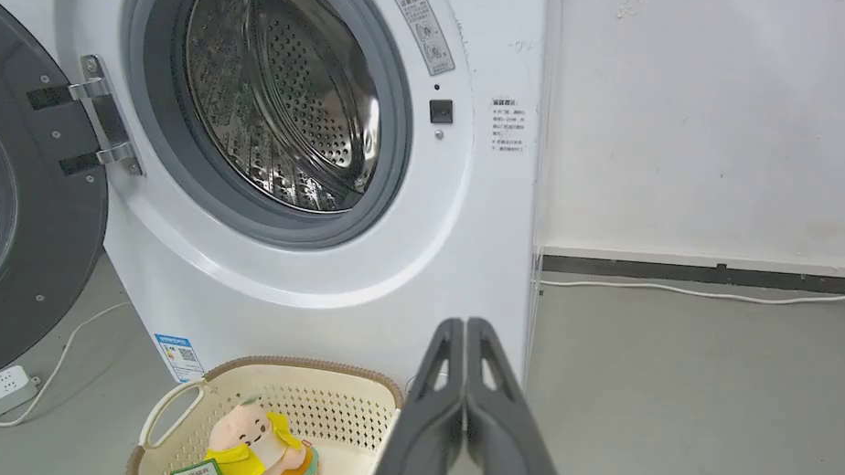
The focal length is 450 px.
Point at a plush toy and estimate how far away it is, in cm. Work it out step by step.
Pixel: (267, 461)
Endpoints: (208, 452), (316, 474)
Apparent size = √((316 − 208)² + (474 − 452)²) = 110 px
Real size ≈ 13.8 cm
Distance = focal length × real size ÷ apparent size = 450 × 13.8 ÷ 110 = 56.5 cm
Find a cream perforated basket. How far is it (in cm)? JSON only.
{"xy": [340, 402], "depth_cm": 65.2}
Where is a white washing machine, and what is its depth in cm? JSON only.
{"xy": [182, 96], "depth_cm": 55.7}
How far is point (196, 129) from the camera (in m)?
0.58
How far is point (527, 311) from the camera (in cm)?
52.8
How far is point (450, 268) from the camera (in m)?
0.51
